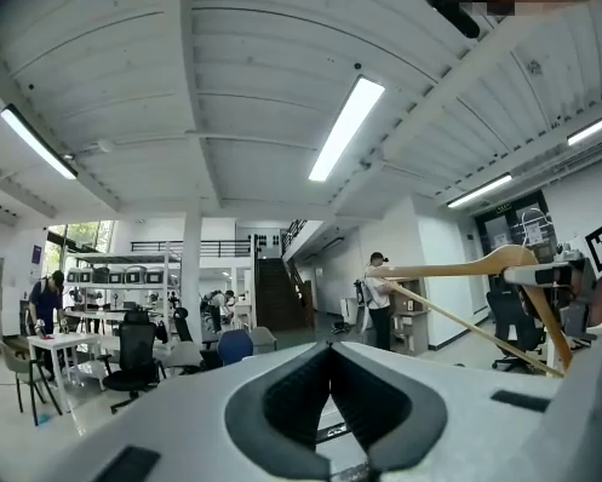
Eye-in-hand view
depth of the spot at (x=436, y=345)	2.26 meters
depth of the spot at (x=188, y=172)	2.29 meters
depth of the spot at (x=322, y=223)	3.84 meters
